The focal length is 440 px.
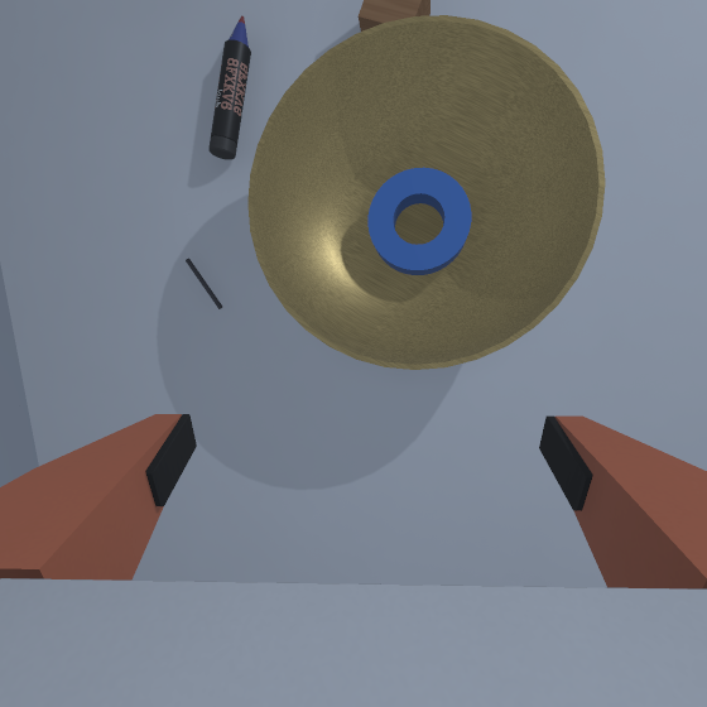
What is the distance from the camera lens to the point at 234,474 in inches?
12.54

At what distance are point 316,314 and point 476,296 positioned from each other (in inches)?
4.03

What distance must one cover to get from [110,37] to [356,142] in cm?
21.7

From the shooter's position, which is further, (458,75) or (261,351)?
(261,351)

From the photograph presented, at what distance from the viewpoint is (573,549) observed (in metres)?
0.28

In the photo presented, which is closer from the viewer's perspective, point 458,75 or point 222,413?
point 458,75

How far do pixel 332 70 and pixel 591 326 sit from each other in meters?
0.22

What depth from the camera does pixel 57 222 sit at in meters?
0.34

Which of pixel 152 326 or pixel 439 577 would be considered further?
pixel 152 326

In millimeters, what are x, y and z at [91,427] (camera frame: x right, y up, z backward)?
(-202, -57, -337)

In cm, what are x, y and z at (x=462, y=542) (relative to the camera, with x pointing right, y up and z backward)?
(7.3, -12.7, -29.3)

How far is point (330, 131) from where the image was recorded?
27.7 centimetres

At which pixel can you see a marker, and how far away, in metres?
[230,94], 0.298 metres

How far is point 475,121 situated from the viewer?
0.27 meters

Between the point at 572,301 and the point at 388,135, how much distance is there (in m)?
0.16

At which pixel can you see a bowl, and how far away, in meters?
(458, 128), 0.278 meters

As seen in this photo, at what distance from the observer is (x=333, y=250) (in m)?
0.29

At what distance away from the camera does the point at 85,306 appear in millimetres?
337

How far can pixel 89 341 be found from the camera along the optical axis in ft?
1.10
